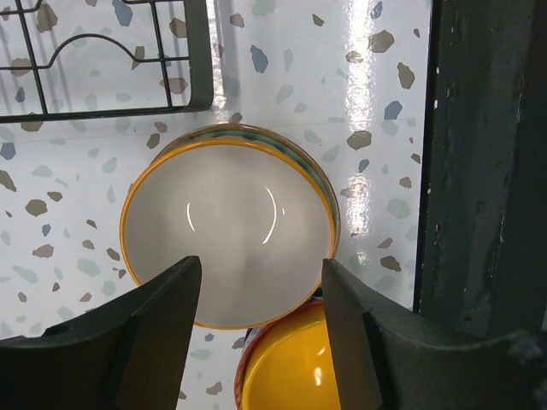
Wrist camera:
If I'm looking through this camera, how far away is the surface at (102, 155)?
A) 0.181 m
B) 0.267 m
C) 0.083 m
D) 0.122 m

B)

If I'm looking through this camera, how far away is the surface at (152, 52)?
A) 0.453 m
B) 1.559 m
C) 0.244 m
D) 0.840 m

C)

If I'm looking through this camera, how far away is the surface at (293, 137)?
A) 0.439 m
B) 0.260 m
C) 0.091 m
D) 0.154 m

B)

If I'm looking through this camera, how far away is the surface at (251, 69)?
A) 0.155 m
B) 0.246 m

B)

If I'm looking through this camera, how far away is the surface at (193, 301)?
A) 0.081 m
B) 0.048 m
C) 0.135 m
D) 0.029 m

C)

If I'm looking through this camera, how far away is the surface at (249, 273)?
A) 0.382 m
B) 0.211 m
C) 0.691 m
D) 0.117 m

B)

